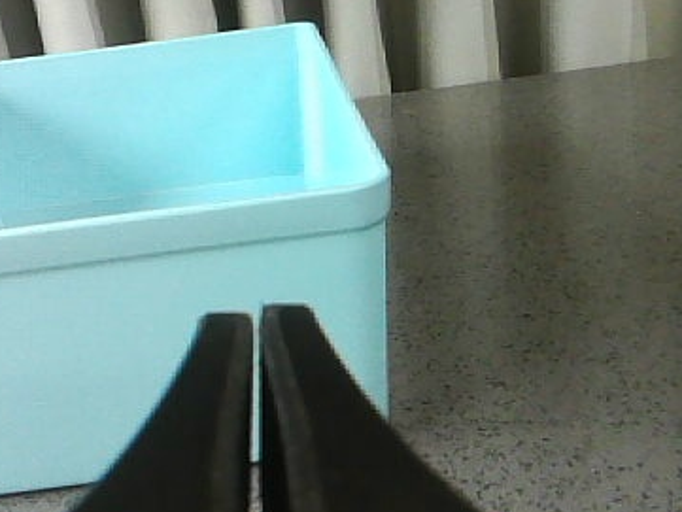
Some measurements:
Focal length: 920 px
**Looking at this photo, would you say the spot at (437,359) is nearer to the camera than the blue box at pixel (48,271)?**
No.

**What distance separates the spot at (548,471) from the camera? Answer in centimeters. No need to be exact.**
32 cm.

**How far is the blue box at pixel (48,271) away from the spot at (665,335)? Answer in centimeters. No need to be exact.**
25 cm.

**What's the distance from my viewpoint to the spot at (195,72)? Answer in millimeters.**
573 mm.

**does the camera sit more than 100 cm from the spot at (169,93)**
No.

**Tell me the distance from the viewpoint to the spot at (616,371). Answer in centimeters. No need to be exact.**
37 cm.

